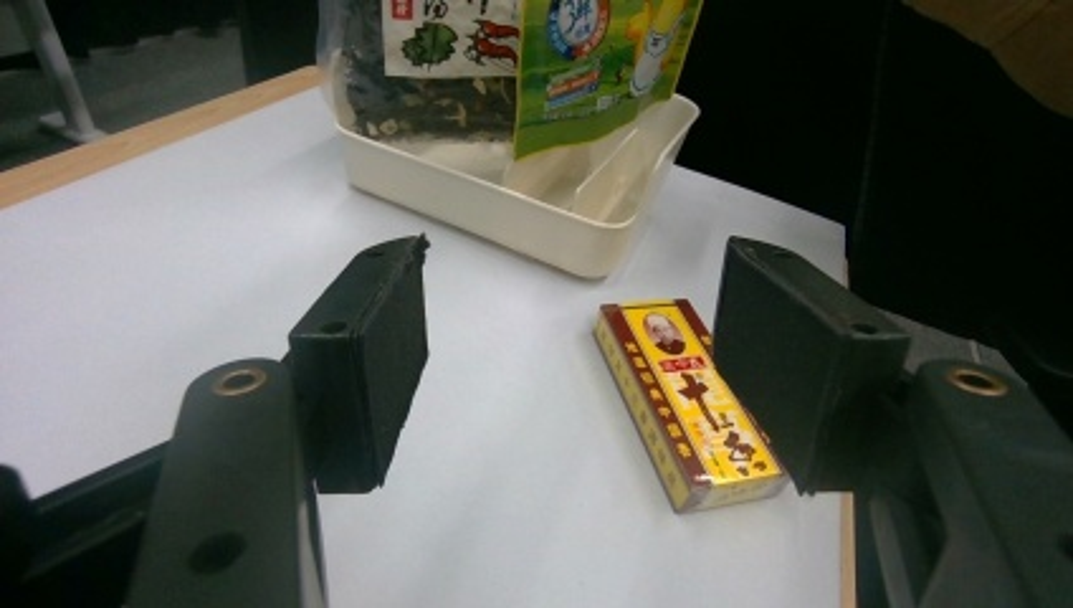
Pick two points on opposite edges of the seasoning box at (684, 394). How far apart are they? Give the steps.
True span ≈ 12.1 cm
Endpoints: (641, 301), (735, 503)
Span in the image = √((735 − 641)² + (503 − 301)²) = 223 px
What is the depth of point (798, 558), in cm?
24.6
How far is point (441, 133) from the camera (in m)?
0.40
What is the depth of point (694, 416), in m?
0.27
